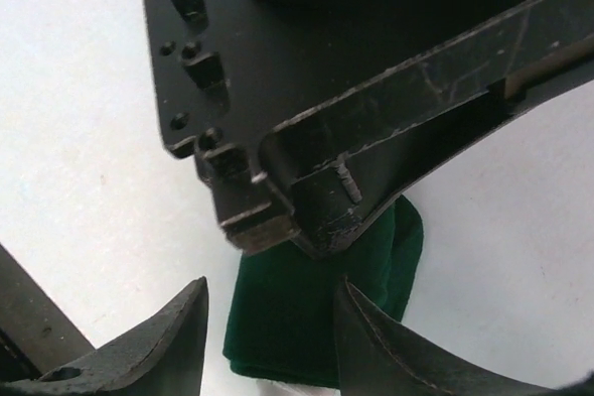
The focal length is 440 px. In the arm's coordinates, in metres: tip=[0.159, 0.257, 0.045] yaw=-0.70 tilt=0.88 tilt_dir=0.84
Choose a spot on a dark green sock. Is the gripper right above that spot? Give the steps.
Dark green sock: pixel (279, 337)
Where the gripper would land: (270, 289)
Offset right in the image ~ 0.003 m
Offset up in the image ~ -0.017 m
Image right, in the arm's axes = (cos(yaw), sin(yaw)) = (cos(-0.70), sin(-0.70)) = (0.765, -0.644)
Image up, in the arm's axes = (-sin(yaw), cos(yaw)) = (0.644, 0.765)
Move = offset right * image right + offset up * image up = 0.003 * (0.765, -0.644) + (-0.017) * (0.644, 0.765) = (-0.009, -0.015) m
New position = tip + move = (0.159, 0.257) + (-0.009, -0.015) = (0.150, 0.242) m
Length of the move = sqrt((-0.009)**2 + (-0.015)**2) = 0.017 m
Lined up (within 0.02 m)? 0.017 < 0.02, so yes
